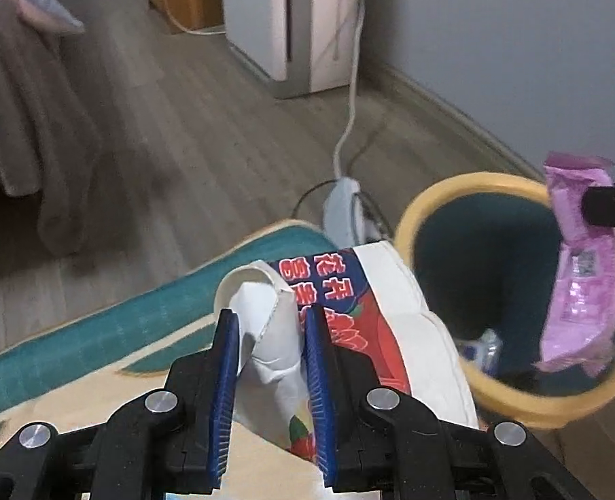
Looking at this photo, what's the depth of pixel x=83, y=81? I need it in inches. That's 42.1 inches.
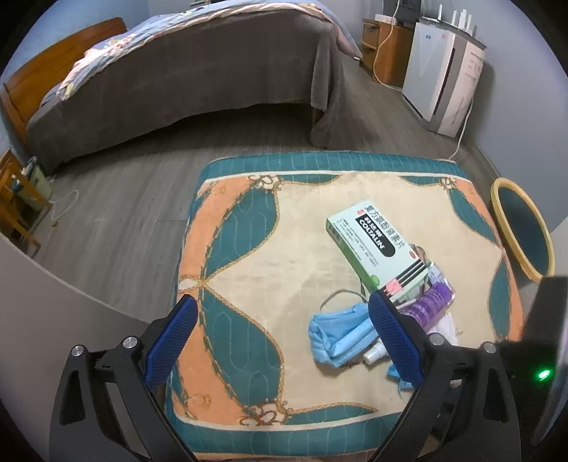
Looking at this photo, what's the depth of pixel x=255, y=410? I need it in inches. That's 6.4 inches.
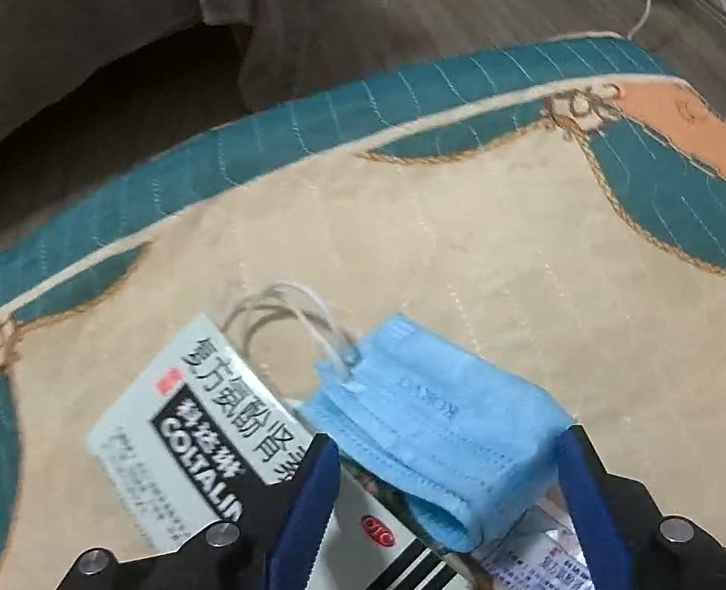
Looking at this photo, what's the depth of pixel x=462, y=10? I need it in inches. That's 27.3 inches.
